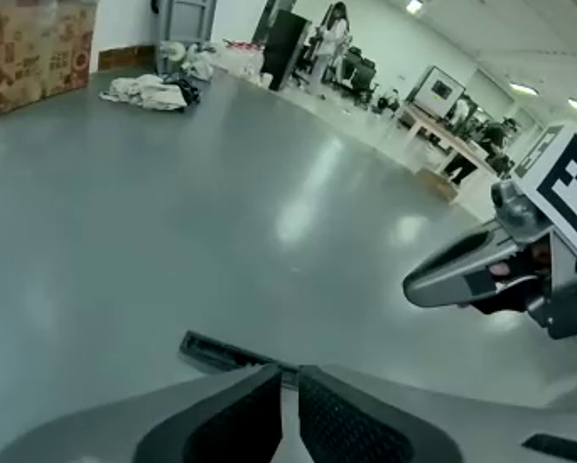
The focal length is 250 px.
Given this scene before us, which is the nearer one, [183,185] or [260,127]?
[183,185]

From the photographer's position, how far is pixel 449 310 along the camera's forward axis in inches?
36.53

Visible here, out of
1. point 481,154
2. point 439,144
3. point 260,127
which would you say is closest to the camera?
point 260,127

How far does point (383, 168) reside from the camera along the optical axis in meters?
1.91

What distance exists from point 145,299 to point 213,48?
2.14 metres

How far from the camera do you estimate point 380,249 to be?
1037 mm

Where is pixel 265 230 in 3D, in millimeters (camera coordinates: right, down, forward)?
(-76, -3, 844)

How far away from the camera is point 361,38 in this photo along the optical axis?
5.47 metres

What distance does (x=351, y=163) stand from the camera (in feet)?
5.48

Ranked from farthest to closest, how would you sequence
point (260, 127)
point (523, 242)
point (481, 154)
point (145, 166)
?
point (481, 154) > point (260, 127) > point (145, 166) > point (523, 242)

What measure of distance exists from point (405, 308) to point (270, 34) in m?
3.62

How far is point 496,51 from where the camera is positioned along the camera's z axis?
4.08 m

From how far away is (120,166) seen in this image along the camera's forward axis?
2.558 ft

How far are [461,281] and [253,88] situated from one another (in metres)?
2.36

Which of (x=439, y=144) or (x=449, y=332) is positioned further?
(x=439, y=144)

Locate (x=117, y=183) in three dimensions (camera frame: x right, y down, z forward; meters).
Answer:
(-0.542, -0.157, 0.719)

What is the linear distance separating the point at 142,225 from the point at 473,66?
8.21 meters

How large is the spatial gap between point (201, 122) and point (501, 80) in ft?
26.16

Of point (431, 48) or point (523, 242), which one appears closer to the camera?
point (523, 242)

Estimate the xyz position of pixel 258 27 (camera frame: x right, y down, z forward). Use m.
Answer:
(-0.396, -2.720, 2.910)

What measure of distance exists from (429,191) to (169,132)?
202.5cm

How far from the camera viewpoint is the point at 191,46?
1634mm

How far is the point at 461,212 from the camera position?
2.08 metres
